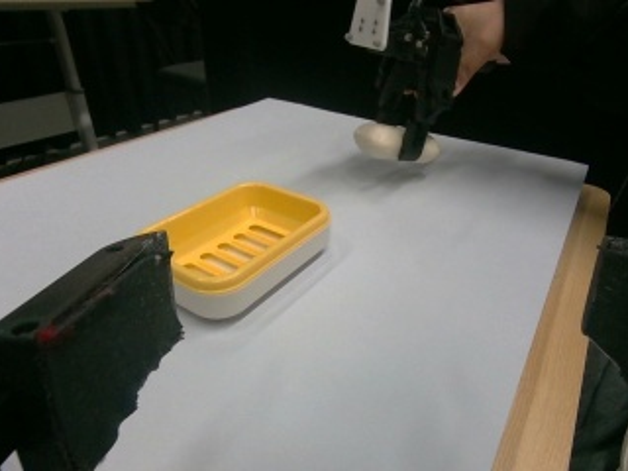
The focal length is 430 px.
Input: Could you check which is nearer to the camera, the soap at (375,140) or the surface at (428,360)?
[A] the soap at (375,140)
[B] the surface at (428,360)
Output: [B]
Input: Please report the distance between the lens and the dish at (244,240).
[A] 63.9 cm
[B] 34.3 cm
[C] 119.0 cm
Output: [B]
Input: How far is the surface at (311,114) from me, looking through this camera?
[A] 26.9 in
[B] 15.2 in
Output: [A]
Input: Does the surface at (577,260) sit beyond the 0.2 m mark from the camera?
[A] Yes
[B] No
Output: [A]
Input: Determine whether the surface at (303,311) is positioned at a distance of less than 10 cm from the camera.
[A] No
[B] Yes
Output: [A]
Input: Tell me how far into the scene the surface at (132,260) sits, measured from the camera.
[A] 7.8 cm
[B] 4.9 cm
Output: [A]
